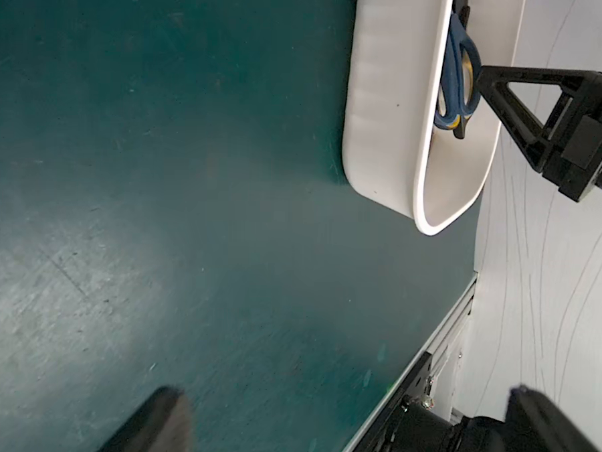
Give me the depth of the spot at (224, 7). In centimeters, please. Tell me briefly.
The spot at (224, 7) is at a depth of 18.4 centimeters.
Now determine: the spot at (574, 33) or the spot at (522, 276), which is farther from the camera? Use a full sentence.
Comparing how far the spot at (574, 33) and the spot at (522, 276) are from the camera, the farther is the spot at (522, 276).
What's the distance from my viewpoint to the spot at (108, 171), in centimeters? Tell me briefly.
The camera depth at the spot at (108, 171) is 16.9 centimeters.
